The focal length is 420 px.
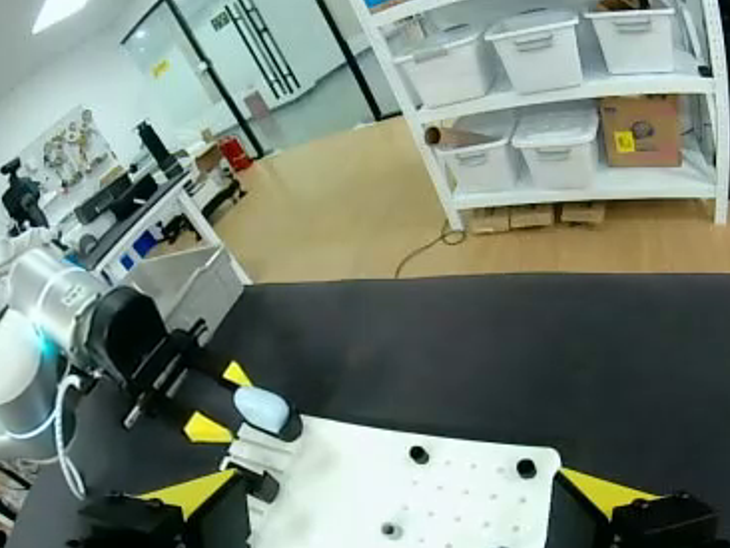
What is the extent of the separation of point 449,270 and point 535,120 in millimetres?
702

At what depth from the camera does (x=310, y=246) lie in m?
2.41

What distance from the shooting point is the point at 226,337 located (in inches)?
21.57

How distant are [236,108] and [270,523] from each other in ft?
15.37

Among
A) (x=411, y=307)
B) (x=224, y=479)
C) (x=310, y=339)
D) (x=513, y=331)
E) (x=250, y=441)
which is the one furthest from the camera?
(x=310, y=339)

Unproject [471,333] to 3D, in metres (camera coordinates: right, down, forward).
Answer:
(0.094, 0.052, 0.363)

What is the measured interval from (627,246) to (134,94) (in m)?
5.10

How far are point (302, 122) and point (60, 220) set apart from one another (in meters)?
2.65

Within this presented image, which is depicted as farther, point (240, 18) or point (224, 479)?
point (240, 18)

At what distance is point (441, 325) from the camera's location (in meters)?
0.39

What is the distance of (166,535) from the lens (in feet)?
0.20

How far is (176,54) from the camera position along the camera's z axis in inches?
154.26

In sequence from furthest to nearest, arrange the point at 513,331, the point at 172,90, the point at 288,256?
the point at 172,90, the point at 288,256, the point at 513,331

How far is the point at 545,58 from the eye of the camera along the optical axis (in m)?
1.11

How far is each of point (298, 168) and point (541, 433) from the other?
11.901ft

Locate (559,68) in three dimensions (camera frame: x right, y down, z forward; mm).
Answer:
(586, -676, 1125)

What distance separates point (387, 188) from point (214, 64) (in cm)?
284.1

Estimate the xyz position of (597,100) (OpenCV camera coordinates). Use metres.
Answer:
(0.895, -0.732, 1.407)

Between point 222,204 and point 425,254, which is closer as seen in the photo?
point 425,254

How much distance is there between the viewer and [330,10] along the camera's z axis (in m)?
3.12

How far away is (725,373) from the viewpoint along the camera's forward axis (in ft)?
0.70

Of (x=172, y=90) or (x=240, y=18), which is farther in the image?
(x=172, y=90)

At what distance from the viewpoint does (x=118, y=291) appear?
33.6cm
